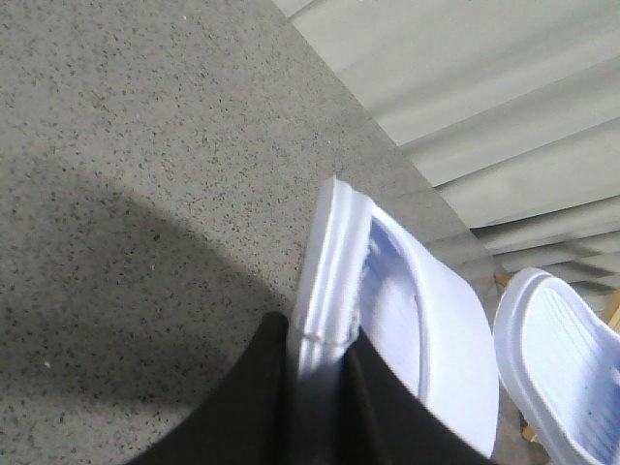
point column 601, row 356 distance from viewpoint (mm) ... 299
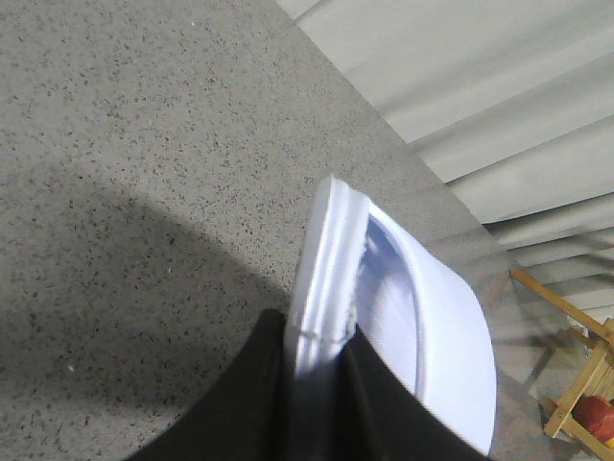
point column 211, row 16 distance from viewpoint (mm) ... 387
